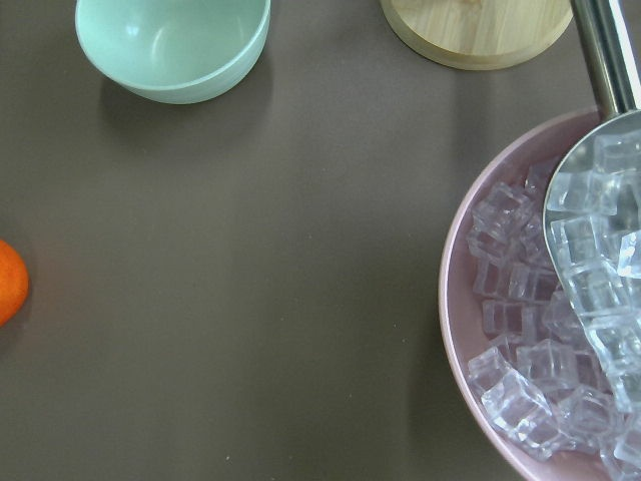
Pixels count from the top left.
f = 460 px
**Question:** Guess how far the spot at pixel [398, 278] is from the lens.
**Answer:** 317 mm

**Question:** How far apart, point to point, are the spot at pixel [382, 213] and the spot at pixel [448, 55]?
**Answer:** 129 mm

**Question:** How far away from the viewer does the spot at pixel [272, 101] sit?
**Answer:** 354 mm

